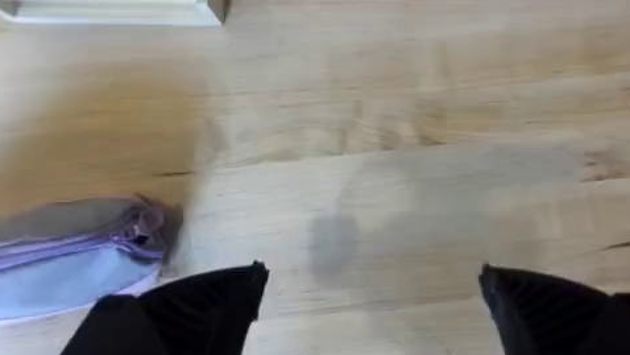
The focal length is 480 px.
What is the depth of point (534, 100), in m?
0.42
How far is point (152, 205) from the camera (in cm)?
41.3
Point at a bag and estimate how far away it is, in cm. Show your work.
Location: (33, 264)
Edges: (45, 206), (57, 311)
Size in the image = √((57 − 45)² + (311 − 206)²) = 106 px
Physical size ≈ 8.2 cm
Distance = focal length × physical size ÷ size in the image = 480 × 8.2 ÷ 106 = 37.1 cm
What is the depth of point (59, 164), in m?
0.42
